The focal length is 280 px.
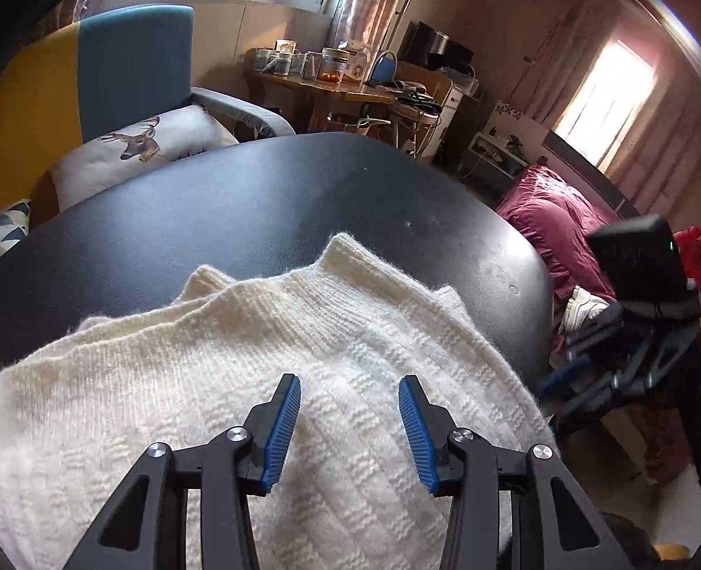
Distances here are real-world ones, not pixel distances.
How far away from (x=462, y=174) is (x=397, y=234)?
2306 mm

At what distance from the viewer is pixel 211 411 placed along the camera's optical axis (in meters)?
0.118

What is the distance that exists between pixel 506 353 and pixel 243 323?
255mm

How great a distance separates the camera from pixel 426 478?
0.224ft

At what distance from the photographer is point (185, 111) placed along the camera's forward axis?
577 millimetres

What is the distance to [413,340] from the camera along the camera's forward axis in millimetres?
179

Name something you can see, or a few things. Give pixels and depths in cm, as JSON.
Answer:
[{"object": "cluttered wooden table", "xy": [348, 88], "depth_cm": 94.4}, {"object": "black round table", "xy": [240, 206], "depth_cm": 29.1}, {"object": "dark red bedspread", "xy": [556, 225], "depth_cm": 67.9}, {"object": "deer cushion", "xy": [140, 142], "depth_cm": 45.9}, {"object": "cream knitted sweater", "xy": [267, 351], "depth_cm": 15.6}, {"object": "white shoe", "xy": [583, 306], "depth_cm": 52.6}]

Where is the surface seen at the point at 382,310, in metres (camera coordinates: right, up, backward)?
(0.023, -0.018, -0.195)

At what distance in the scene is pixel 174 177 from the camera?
0.300 meters

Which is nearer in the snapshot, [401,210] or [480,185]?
[401,210]

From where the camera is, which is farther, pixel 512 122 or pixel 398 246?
pixel 512 122

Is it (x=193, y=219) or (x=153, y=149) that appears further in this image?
(x=153, y=149)

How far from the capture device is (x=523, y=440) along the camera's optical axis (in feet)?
0.408

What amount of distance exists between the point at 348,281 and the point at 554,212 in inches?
33.80

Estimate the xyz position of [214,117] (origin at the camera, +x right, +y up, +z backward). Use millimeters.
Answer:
(-394, 500, -636)

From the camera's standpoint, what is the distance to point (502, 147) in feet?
6.439

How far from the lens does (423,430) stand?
8.1 cm

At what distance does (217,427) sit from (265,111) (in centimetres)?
70.1
